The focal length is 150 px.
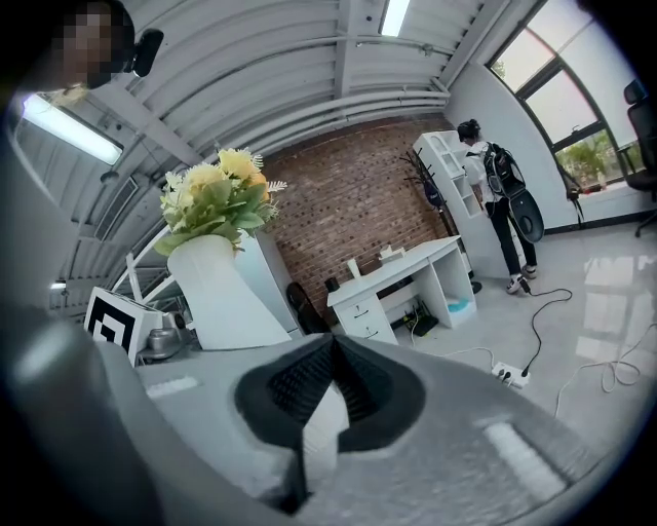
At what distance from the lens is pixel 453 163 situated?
1424 mm

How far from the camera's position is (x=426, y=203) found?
1712mm

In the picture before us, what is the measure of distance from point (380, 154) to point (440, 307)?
6.191ft

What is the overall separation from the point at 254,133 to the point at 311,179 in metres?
0.834

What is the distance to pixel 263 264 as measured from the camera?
1.029m

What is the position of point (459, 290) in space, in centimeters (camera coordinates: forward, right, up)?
(125.9, 126.8, -30.2)

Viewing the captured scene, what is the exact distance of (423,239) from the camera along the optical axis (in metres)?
1.691

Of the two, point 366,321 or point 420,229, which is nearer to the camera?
point 366,321

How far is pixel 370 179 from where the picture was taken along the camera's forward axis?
1702 mm

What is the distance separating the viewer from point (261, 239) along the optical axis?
1146 mm

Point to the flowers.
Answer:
(218, 198)

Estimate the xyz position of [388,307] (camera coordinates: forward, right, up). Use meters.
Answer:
(1.509, 0.598, -0.496)

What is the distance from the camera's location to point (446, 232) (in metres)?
1.703

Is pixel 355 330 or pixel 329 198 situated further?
pixel 329 198

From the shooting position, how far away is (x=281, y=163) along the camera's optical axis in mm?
1684

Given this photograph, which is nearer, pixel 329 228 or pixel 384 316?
pixel 384 316

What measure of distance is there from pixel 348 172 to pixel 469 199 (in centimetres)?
154.6

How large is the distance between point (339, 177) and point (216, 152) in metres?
1.406
